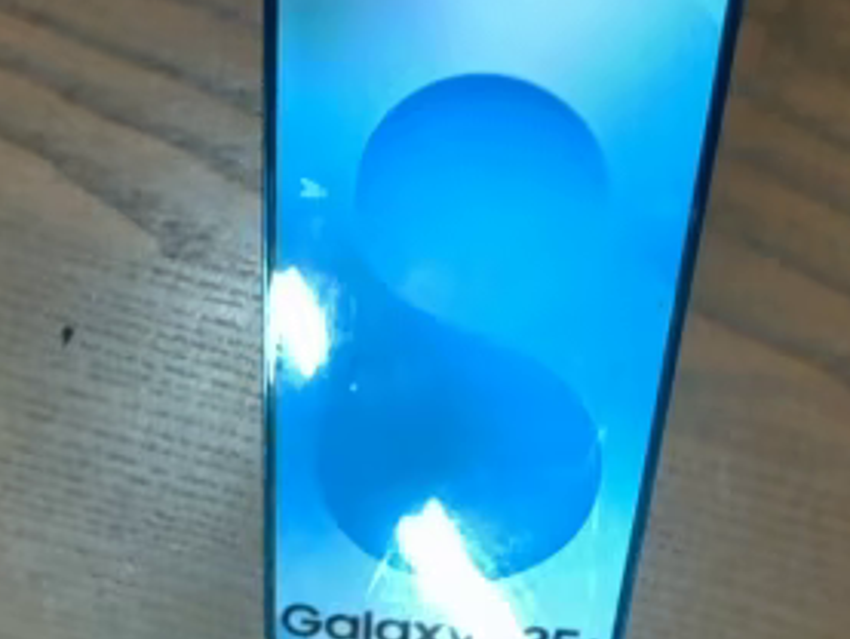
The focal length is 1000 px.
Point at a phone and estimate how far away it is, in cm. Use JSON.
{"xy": [501, 29], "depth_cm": 15.9}
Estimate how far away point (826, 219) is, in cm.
17.9
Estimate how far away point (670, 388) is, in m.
0.185
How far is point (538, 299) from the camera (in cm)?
17.8
